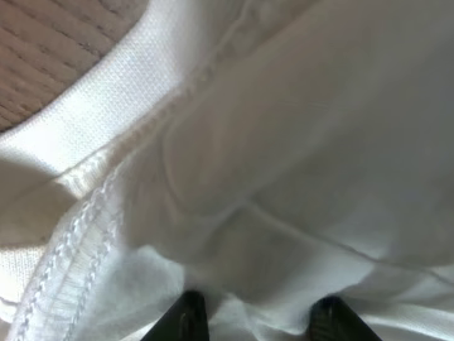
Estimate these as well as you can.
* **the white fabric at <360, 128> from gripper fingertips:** 2.2 inches
